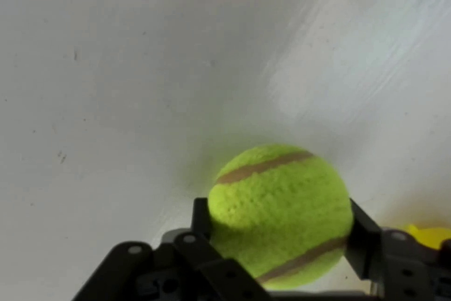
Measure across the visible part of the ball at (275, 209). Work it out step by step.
Physical span: about 6.2 cm
Opposite edges: (221, 168), (340, 259)
Apparent span = sqrt((340 - 221)^2 + (259 - 168)^2) = 150 px
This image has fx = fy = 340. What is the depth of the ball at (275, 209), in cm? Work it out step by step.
Distance = focal length * physical span / apparent span = 340 * 6.2 / 150 = 14.1 cm
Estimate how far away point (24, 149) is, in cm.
17.5
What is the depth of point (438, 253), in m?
0.120
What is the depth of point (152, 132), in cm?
17.4
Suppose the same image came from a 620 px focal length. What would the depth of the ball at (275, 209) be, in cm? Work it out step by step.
Distance = focal length * physical span / apparent span = 620 * 6.2 / 150 = 25.6 cm
